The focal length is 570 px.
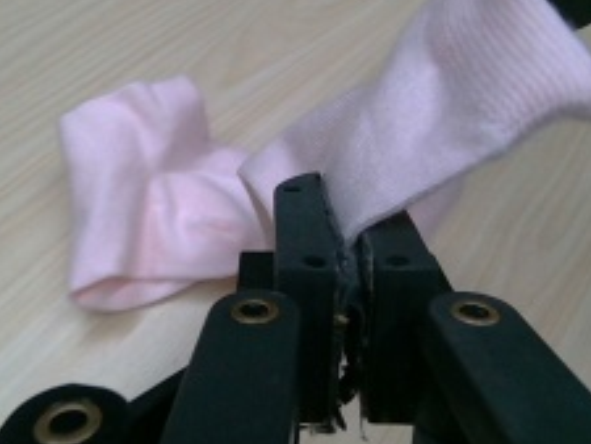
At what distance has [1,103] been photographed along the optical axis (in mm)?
285

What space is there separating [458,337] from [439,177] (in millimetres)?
35

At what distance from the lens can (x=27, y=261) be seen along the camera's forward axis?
23.1 cm

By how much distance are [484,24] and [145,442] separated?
7.9cm

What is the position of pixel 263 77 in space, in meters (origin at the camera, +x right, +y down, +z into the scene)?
(-0.018, -0.080, 0.313)

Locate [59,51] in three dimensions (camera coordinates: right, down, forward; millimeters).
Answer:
(-134, -97, 315)

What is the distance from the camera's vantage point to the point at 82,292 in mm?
207

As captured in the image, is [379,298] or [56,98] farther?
[56,98]

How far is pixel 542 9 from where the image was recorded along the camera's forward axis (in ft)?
0.29

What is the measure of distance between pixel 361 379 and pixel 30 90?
10.76 inches

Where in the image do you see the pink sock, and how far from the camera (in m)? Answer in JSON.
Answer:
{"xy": [460, 98], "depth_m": 0.094}

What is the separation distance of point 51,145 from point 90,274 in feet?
0.32

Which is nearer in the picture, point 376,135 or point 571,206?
point 376,135

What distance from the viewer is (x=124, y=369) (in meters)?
0.21

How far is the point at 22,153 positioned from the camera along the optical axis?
0.27m

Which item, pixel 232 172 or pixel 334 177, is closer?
pixel 334 177

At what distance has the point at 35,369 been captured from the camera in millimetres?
204

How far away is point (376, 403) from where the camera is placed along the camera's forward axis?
0.266 ft
